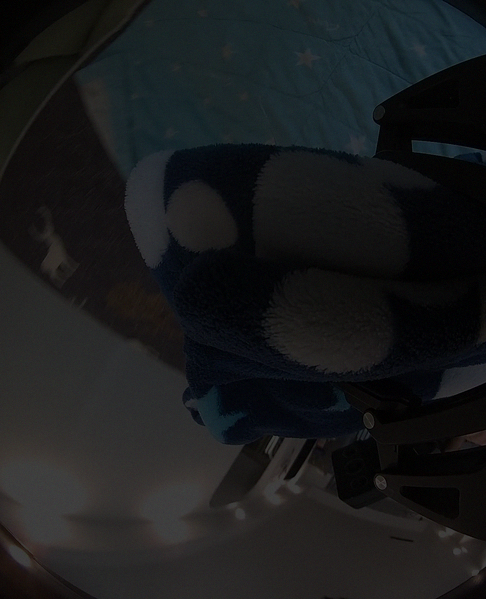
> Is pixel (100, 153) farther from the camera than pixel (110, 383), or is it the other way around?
Pixel (110, 383)
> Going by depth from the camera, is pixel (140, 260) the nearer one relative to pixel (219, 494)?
Yes
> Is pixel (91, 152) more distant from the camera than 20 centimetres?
Yes
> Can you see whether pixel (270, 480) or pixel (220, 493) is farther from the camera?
Pixel (270, 480)
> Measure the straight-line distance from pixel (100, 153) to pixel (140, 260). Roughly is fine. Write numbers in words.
Thirty-three centimetres
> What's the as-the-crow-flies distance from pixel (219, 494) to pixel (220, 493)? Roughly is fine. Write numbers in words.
Six centimetres
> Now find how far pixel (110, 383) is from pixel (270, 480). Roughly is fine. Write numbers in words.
Two hundred ninety-five centimetres
